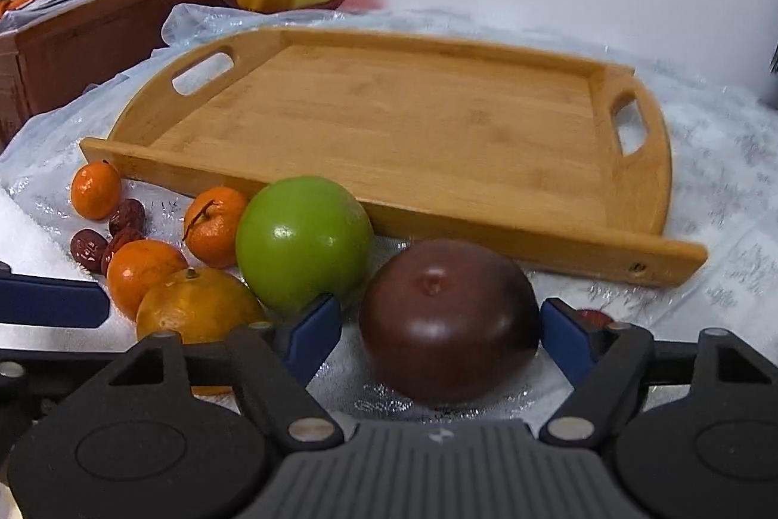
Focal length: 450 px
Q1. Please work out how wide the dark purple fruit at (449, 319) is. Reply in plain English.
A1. The real-world width of the dark purple fruit at (449, 319) is close to 5.3 centimetres.

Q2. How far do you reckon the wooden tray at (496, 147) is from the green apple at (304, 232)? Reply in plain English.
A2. A straight line from the wooden tray at (496, 147) to the green apple at (304, 232) would be 15.2 centimetres long.

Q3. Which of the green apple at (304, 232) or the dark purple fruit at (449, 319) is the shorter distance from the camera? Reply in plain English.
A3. Depth-wise, of the green apple at (304, 232) and the dark purple fruit at (449, 319), the nearer is the dark purple fruit.

